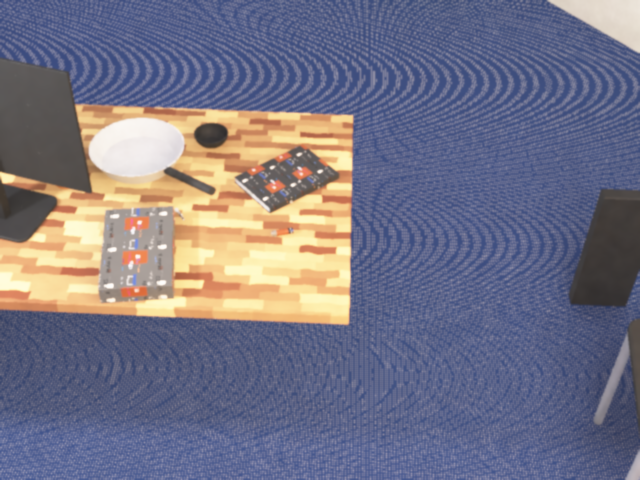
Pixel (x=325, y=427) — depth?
2.81m.
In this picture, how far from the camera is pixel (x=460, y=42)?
4.43m.
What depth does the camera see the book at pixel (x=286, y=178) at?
2.29m.
